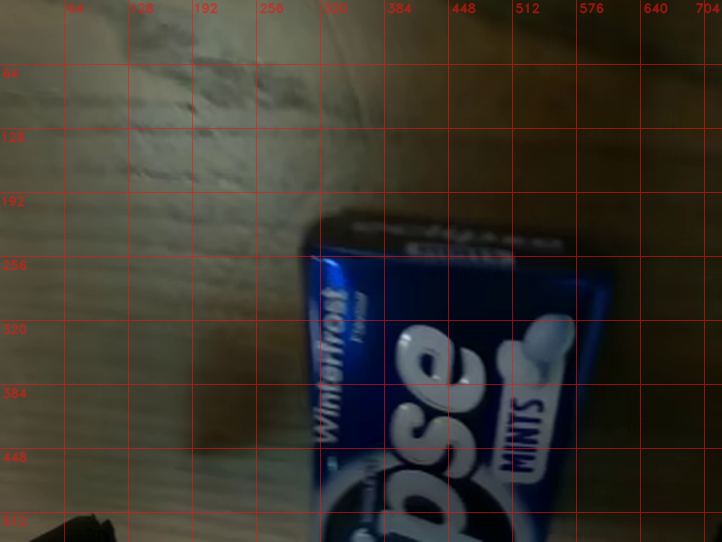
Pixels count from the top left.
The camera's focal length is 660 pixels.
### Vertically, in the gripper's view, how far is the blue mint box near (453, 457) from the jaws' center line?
Estimate: 2.0cm up.

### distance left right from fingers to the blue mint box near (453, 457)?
Around 0.4cm to the right.

